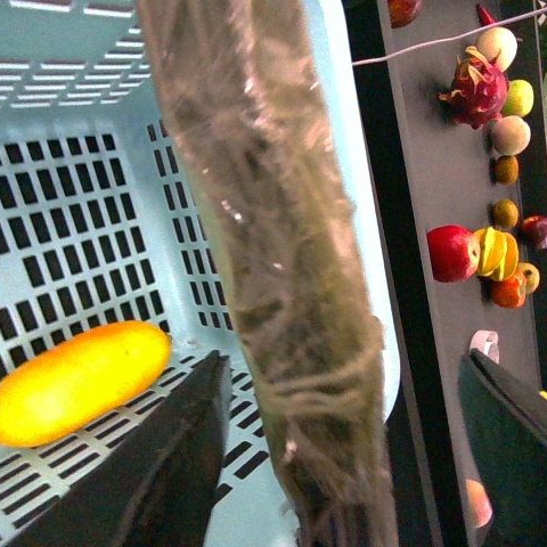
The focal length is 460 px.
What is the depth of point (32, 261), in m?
0.313
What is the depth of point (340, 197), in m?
0.077
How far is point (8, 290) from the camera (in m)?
0.303
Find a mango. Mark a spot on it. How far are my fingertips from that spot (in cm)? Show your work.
Where the fingertips would meet: pixel (343, 362), depth ≈ 10.2 cm
Mango: pixel (75, 382), depth ≈ 28.8 cm
Ahead = object depth - fingertip depth = 28.8 - 10.2 = 18.6 cm
Right of the fingertips ≈ -15.1 cm
Down from the fingertips ≈ 4.7 cm
Distance = √(ahead² + right² + down²) = √(18.6² + (-15.1)² + 4.7²) = 24.4 cm
